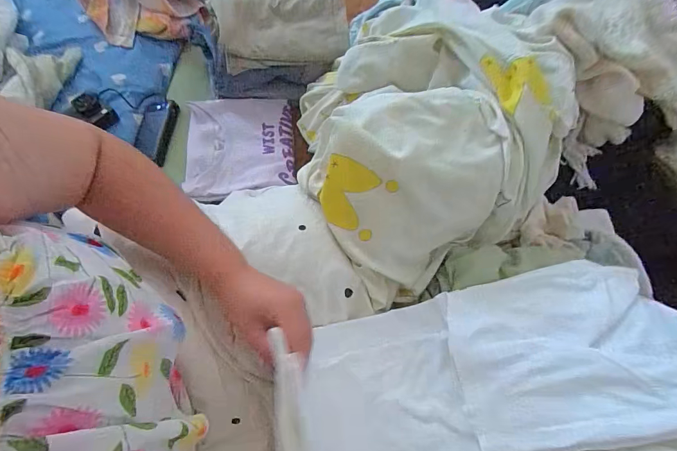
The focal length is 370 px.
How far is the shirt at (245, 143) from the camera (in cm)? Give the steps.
Edge pixels: (185, 150), (293, 150)
Actual size ≈ 21.4 cm
Apparent size = 293 − 185 = 108 px
Depth = focal length × actual size ÷ apparent size = 370 × 21.4 ÷ 108 = 73.3 cm
